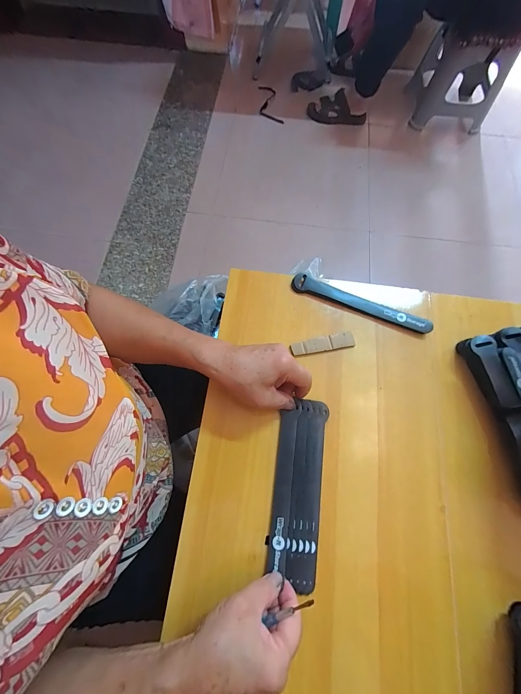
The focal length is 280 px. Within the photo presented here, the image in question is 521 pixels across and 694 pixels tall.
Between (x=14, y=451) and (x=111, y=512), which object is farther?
(x=111, y=512)

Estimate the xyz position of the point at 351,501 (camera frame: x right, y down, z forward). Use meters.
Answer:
(0.103, 0.174, 0.318)

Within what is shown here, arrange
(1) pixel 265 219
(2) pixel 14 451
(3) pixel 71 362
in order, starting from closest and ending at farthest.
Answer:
(2) pixel 14 451 → (3) pixel 71 362 → (1) pixel 265 219

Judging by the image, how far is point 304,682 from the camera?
0.919 feet

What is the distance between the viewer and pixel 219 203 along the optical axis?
1.140m

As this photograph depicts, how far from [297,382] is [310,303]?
0.475ft

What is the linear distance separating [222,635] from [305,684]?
0.138 metres

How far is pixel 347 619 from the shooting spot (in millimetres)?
294

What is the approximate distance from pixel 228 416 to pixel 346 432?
148 millimetres

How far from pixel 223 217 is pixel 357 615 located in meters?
1.171

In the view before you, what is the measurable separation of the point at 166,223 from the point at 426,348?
1.033 m

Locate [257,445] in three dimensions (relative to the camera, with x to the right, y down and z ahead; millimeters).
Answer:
(-4, 121, 346)

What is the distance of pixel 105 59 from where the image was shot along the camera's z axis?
4.949 ft

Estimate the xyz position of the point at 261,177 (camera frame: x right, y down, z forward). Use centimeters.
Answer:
(0.4, -70.5, 116.9)

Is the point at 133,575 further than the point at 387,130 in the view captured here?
No

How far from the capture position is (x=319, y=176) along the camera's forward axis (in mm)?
1170

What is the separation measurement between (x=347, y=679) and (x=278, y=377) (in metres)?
0.307

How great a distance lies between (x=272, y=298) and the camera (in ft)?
1.359

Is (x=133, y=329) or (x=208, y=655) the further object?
(x=133, y=329)

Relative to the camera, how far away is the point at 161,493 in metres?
0.370

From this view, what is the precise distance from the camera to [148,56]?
4.860 ft

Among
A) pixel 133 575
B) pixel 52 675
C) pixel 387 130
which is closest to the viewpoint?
pixel 52 675

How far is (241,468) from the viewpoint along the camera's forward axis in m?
0.338
